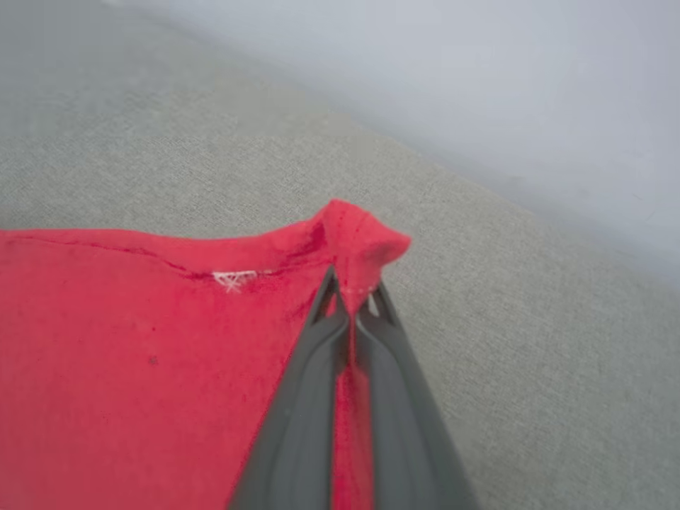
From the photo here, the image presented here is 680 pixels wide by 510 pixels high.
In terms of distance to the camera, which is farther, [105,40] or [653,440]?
[105,40]

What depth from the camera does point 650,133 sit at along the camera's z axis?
32.1 cm

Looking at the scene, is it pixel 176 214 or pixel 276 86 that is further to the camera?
pixel 276 86

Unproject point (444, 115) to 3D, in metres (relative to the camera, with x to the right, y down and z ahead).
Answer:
(0.133, -0.178, 0.434)

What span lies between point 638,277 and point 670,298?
31mm

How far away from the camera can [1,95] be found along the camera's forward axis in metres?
0.32

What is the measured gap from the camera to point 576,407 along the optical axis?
22.1 centimetres

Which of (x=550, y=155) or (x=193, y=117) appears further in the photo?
(x=550, y=155)

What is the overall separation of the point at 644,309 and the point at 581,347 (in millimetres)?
83

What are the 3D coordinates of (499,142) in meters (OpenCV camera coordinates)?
(0.197, -0.139, 0.418)

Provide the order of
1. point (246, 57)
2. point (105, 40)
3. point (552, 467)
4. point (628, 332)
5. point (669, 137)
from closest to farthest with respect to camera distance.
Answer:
1. point (552, 467)
2. point (628, 332)
3. point (669, 137)
4. point (105, 40)
5. point (246, 57)

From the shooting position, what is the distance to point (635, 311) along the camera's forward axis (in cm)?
26.7

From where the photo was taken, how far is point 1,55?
35.5 cm

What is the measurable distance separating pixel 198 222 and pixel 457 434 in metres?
0.23

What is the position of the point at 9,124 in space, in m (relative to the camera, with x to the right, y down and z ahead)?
(-0.296, -0.117, 0.301)

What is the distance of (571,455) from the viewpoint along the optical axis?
206 mm

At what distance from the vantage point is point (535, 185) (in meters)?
0.43

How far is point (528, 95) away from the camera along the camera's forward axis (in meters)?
0.36

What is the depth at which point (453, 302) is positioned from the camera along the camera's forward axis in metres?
0.25

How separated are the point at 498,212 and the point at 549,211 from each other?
0.19m

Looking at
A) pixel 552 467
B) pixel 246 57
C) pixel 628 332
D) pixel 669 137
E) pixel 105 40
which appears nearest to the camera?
pixel 552 467

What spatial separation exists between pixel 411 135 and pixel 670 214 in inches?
12.53

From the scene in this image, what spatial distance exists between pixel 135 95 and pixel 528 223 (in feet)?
1.28
